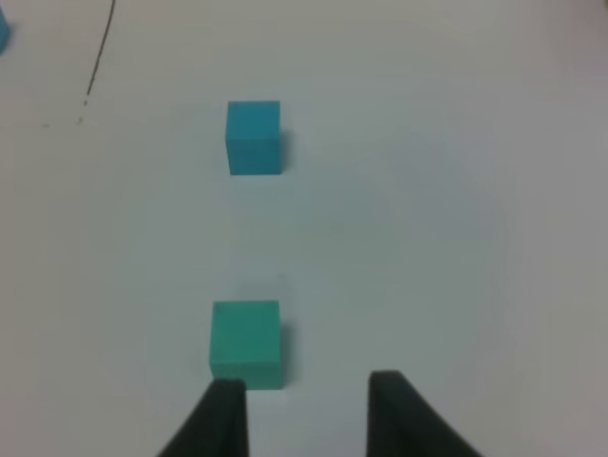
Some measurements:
Query: So is the blue block at <255, 137> left of the fingers, or right of them?
Result: left
Query: Would the gripper still be short of the teal block at <245, 344> after advancing 30 cm in the direction it points?
Result: No
Query: Estimate the distance between the camera and the blue block at <255, 137>. (in cm) Leave out the unit.
Result: 45.2
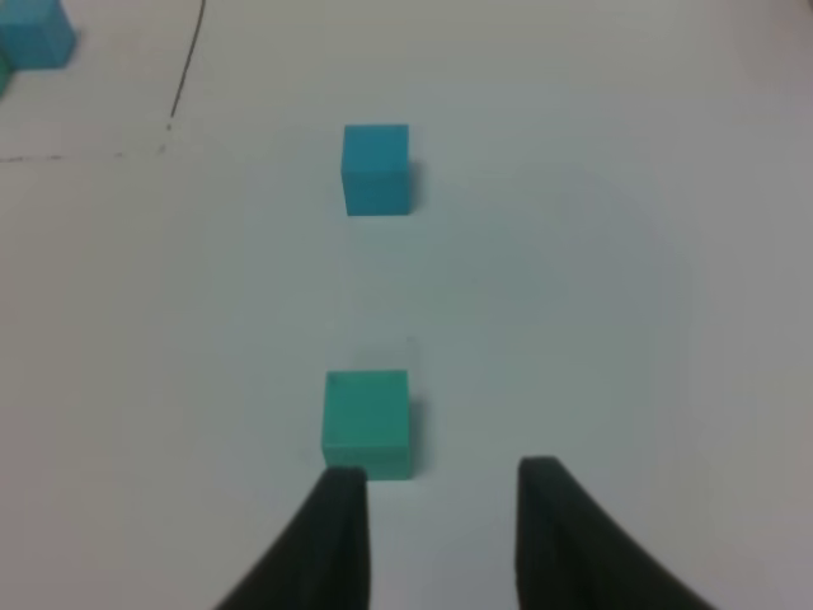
Query: So is the teal cube at <367, 423> left of the fingers, or right of them?
Result: left
Query: Would the gripper still be short of the teal cube at <367, 423> after advancing 50 cm in the direction it points?
Result: No
Query: Estimate the distance between the camera and the blue cube at <375, 167>. (in cm) Leave out the unit.
Result: 45.3
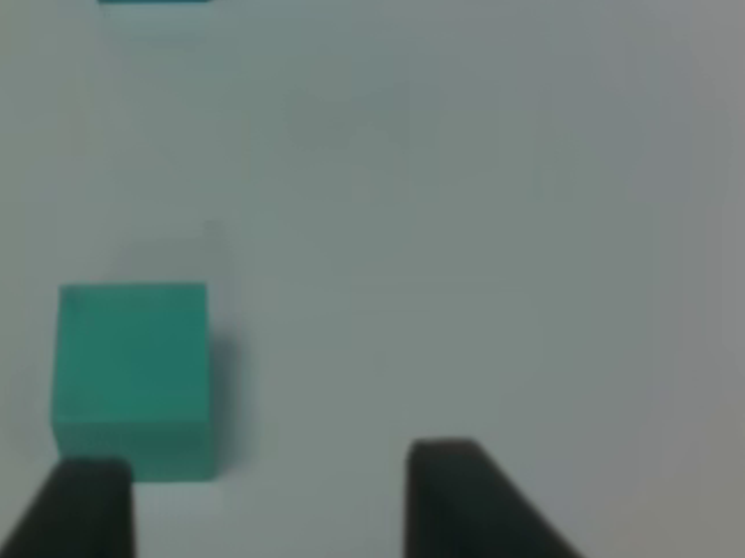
Query: So is the teal block left of the fingers, or right of them?
Result: left
Query: Would the gripper still be short of the teal block after advancing 10 cm in the direction it points?
Result: Yes
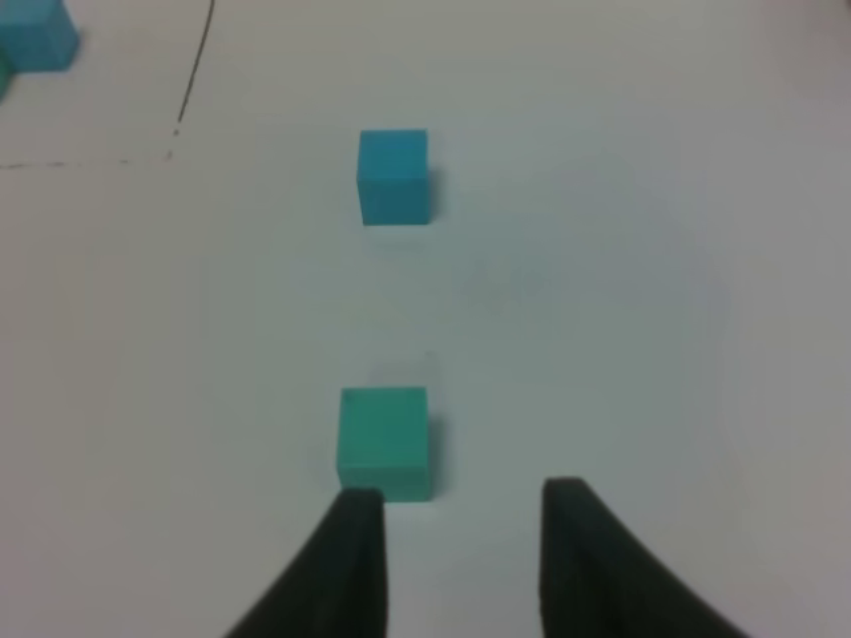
Query: So is the blue cube at <395, 177> left of the fingers, or right of them?
Result: left
Query: Would the gripper still be short of the blue cube at <395, 177> after advancing 10 cm in the direction it points?
Result: Yes
